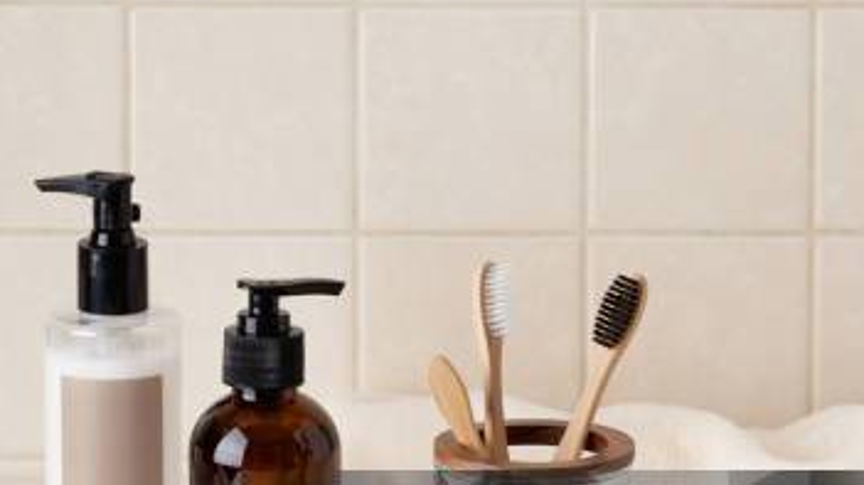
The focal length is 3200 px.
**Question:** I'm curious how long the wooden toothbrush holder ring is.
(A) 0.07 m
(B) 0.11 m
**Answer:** (A) 0.07 m

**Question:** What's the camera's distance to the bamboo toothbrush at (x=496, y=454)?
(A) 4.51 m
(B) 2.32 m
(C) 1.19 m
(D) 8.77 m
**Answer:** (C) 1.19 m

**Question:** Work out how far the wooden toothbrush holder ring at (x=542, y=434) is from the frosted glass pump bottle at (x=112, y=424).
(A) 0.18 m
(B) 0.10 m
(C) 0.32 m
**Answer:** (A) 0.18 m

